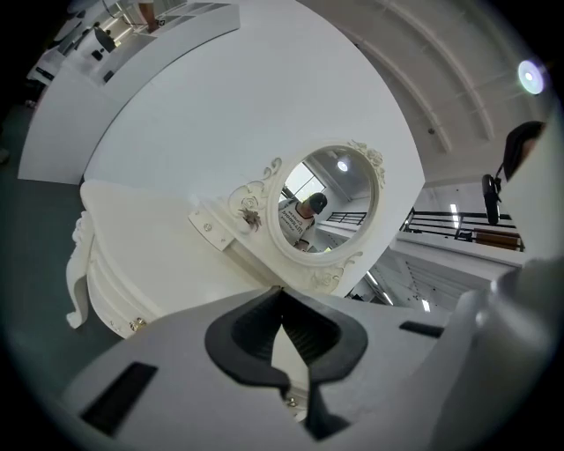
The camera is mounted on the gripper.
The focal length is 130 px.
Tell me which of the surface at (378, 283) and the surface at (188, 156) is more distant from the lens. Answer in JSON. -> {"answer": "surface at (378, 283)"}
What's the straight distance from the surface at (188, 156) over to the surface at (366, 252) (inches)? Answer in JSON. -> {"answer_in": 39.2}
Which is farther out, the surface at (171, 259) or the surface at (372, 244)? Answer in JSON. -> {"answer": "surface at (372, 244)"}
